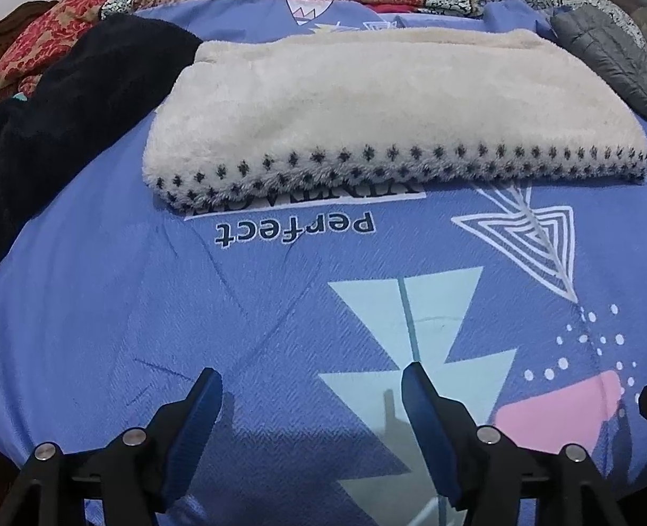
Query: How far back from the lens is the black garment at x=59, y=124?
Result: 11.5 inches
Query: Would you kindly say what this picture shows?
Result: Two black grippers are above a blue printed sheet, with a folded cream fleecy item in front of them and other fabrics around the edges.
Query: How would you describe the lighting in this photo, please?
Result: Dim and fairly even, with soft shadows
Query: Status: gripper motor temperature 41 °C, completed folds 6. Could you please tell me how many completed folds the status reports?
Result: 6 folds
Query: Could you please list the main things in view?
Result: Folded fabrics, a printed sheet, black grippers
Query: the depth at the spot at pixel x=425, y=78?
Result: 8.6 inches
